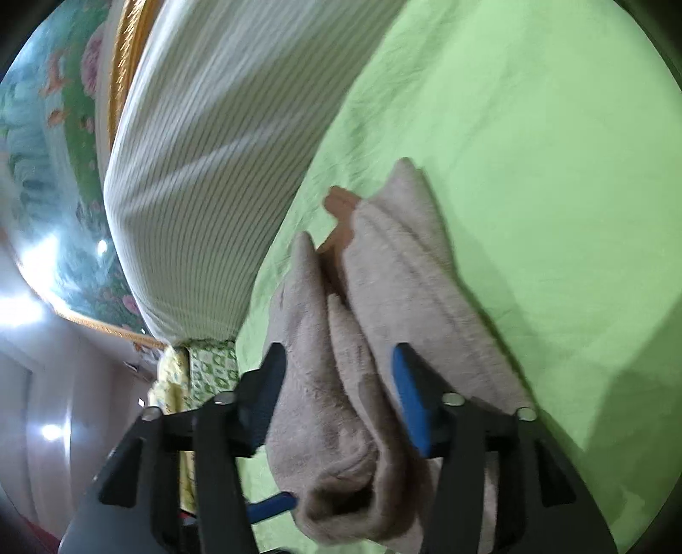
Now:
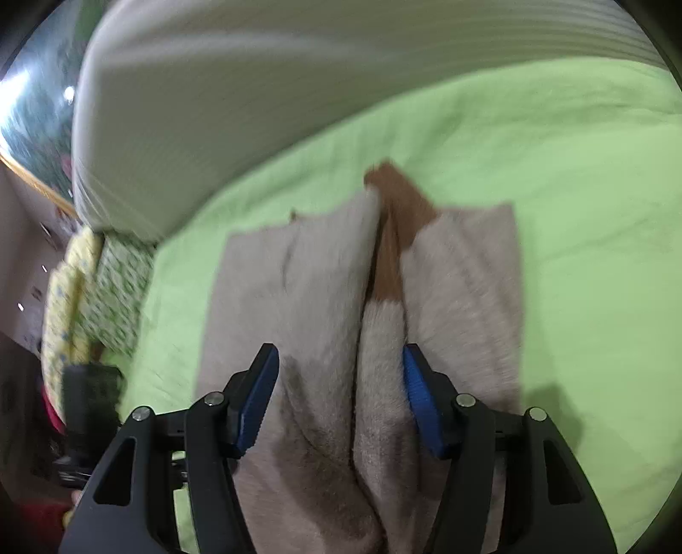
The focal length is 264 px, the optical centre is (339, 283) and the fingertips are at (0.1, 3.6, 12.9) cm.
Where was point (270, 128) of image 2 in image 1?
[264, 209]
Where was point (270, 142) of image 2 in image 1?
[270, 219]
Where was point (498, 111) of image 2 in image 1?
[379, 98]
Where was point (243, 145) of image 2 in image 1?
[253, 231]
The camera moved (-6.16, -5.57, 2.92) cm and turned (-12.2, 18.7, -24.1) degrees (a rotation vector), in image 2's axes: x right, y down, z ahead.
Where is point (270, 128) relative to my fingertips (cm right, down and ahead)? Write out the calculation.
Match in image 1: (264, 209)
Lens distortion: too large to triangulate
Depth by eye ≈ 23.5 cm
Right of the camera ≈ -7.2 cm
Down from the camera ≈ -16.3 cm
From the fingertips = (right, down, depth) - fingertips = (-7.2, -16.3, 23.5) - (0.1, 3.6, 12.9) = (-7.3, -19.9, 10.6) cm
Would closing now pinch that exact spot? no
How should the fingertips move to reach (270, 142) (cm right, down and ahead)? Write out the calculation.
Match in image 1: (270, 219)
Lens distortion: too large to triangulate
Depth by eye ≈ 25.2 cm
Right of the camera ≈ -7.5 cm
Down from the camera ≈ -15.5 cm
From the fingertips = (right, down, depth) - fingertips = (-7.5, -15.5, 25.2) - (0.1, 3.6, 12.9) = (-7.6, -19.1, 12.3) cm
Would closing now pinch that exact spot? no
